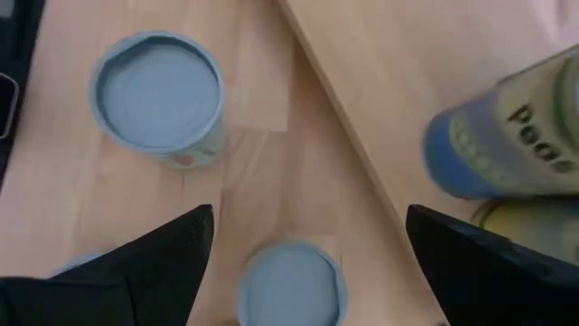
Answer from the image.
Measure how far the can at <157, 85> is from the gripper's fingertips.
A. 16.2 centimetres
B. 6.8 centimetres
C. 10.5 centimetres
C. 10.5 centimetres
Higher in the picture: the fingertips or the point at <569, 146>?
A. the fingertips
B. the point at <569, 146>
B. the point at <569, 146>
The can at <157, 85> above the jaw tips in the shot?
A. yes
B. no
A. yes
